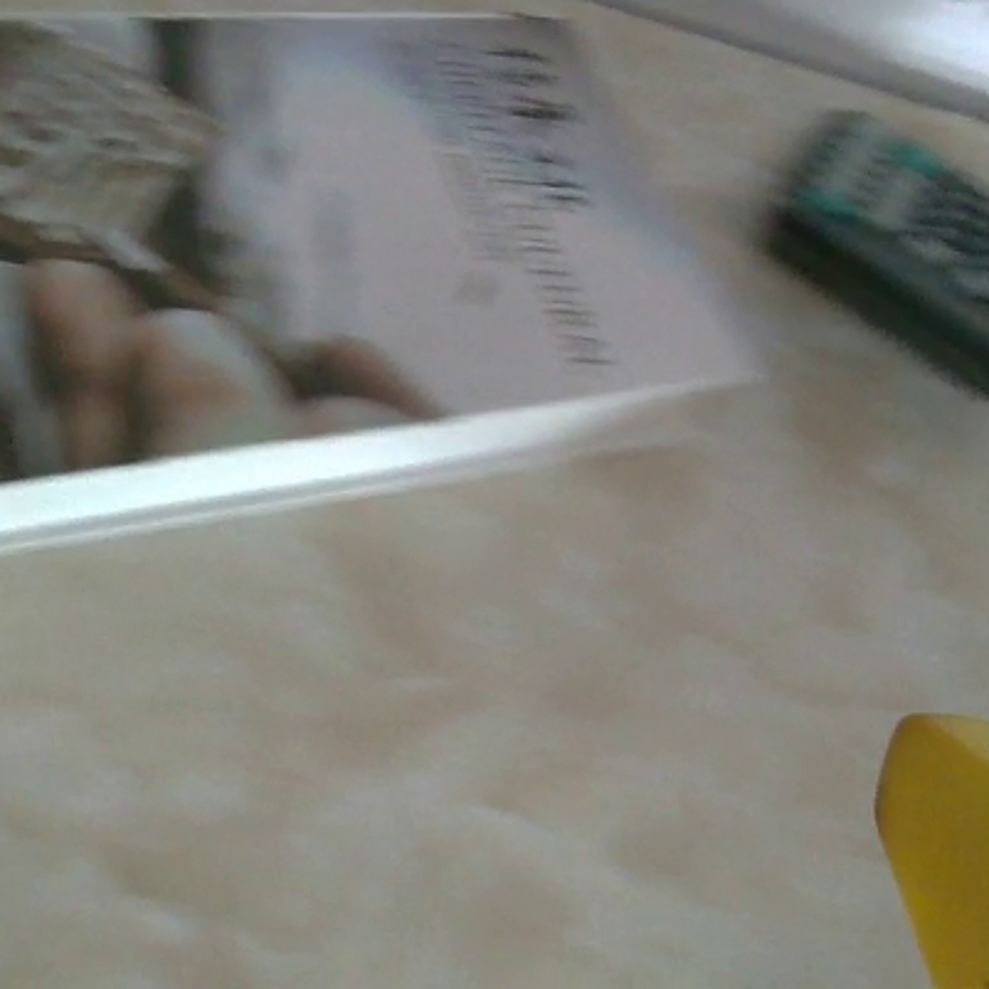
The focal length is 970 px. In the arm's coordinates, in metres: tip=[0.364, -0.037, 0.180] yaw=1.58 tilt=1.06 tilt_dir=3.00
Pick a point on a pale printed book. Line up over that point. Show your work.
Pale printed book: pixel (233, 247)
Spot straight below the gripper: (214, 928)
Error right in the picture ≈ -0.017 m
Error up in the picture ≈ 0.172 m
Picture right, in the arm's axes = (cos(yaw), sin(yaw)) = (cos(1.58), sin(1.58)) = (-0.009, 1.000)
Picture up, in the arm's axes = (-sin(yaw), cos(yaw)) = (-1.000, -0.009)
Move = error right × picture right + error up × picture up = -0.017 × (-0.009, 1.000) + 0.172 × (-1.000, -0.009) = (-0.172, -0.019) m
New position = tip + move = (0.364, -0.037) + (-0.172, -0.019) = (0.192, -0.056) m
Length of the move = √((-0.172)² + (-0.019)²) = 0.173 m
Lined up before moving (within 0.02 m)? 0.173 ≥ 0.02, so no
